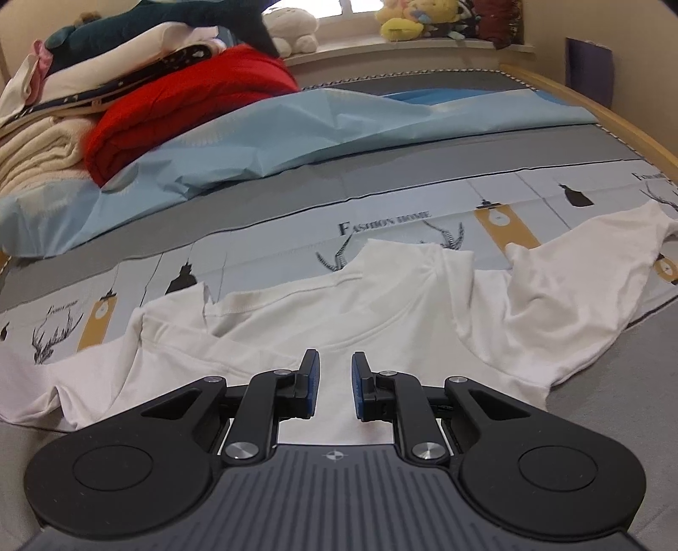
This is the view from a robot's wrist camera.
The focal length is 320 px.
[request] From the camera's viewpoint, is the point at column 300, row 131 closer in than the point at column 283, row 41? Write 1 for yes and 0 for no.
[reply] 1
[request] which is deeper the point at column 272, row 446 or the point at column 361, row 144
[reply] point at column 361, row 144
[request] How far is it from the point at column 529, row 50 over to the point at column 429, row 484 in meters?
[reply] 1.518
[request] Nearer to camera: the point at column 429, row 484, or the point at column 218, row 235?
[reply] point at column 429, row 484
